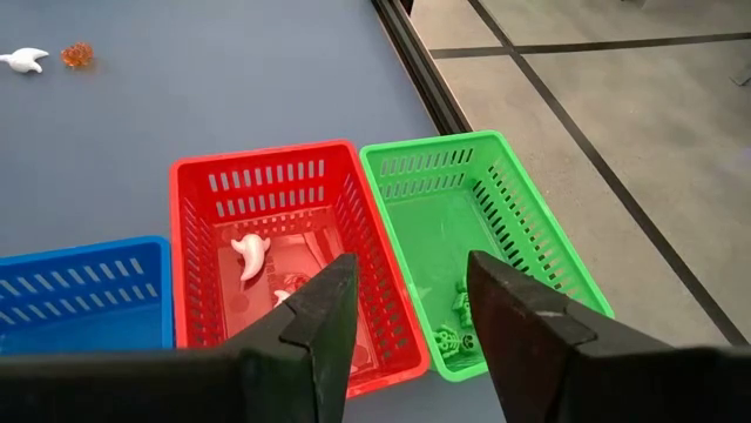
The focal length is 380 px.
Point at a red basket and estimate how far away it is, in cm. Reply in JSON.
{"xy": [282, 254], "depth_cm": 26.4}
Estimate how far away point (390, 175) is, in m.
0.28
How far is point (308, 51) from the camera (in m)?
0.40
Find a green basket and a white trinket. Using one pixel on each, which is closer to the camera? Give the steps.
Green basket: at (481, 223), depth: about 30.4 cm
White trinket: at (250, 254), depth: about 24.8 cm
Depths: 24.8 < 30.4
Closer to the camera: white trinket
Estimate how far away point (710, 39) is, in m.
2.44
